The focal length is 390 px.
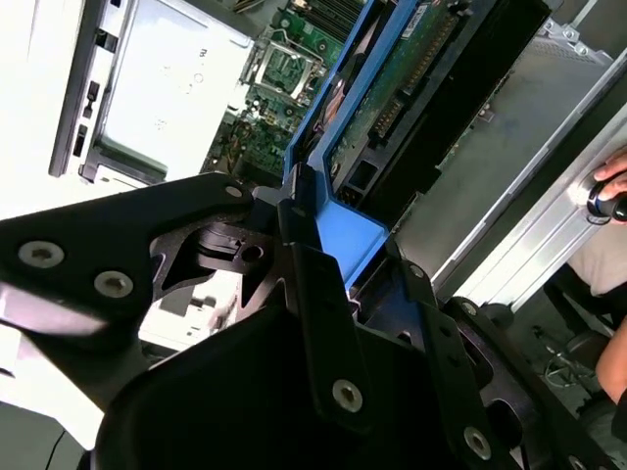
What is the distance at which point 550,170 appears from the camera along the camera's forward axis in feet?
1.011

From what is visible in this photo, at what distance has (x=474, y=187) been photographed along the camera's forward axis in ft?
1.255

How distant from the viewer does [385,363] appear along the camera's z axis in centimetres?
8.5

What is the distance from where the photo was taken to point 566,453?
83 millimetres

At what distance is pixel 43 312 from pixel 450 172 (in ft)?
1.471

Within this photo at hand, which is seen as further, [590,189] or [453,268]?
[590,189]

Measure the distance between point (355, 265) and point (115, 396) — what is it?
90 millimetres

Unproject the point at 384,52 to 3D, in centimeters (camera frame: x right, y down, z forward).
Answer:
(2.7, -6.7, 14.3)

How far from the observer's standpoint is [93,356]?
6.6 centimetres

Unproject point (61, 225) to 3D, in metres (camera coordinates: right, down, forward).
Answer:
(-0.047, -0.001, 0.072)

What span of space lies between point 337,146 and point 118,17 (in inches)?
7.51

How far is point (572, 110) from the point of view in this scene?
0.953 feet

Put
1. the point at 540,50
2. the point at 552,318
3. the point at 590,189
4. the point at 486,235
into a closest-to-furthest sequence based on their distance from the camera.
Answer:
the point at 486,235
the point at 540,50
the point at 590,189
the point at 552,318

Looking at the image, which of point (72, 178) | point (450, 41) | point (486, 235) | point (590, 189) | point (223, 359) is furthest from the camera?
point (590, 189)

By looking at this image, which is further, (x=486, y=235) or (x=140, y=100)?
(x=486, y=235)

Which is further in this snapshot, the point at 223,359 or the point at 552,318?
the point at 552,318

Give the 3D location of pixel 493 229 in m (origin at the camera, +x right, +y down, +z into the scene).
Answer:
(0.157, -0.003, 0.335)

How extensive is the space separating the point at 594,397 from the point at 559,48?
5.904ft

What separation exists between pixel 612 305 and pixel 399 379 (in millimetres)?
1101

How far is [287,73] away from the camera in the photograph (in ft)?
1.325

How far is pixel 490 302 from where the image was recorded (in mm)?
610

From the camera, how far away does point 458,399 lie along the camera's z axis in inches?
3.11
